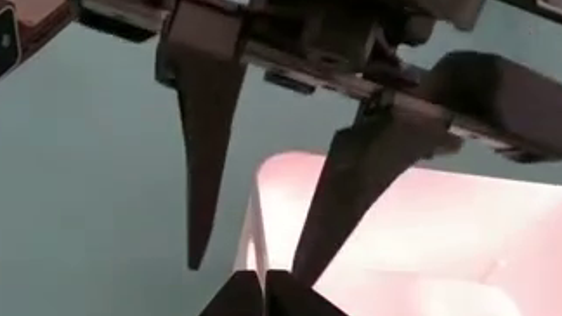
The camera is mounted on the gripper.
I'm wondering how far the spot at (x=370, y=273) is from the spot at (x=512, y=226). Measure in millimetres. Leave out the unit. 81
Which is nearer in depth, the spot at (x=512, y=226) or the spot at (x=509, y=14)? spot at (x=512, y=226)
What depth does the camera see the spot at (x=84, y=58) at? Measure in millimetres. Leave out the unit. 405
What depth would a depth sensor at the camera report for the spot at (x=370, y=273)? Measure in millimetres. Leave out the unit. 330
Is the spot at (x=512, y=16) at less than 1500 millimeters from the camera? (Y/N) Y
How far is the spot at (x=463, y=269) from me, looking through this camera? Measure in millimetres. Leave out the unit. 341
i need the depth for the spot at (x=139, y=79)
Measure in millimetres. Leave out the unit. 406
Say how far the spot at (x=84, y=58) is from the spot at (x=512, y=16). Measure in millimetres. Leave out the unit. 490
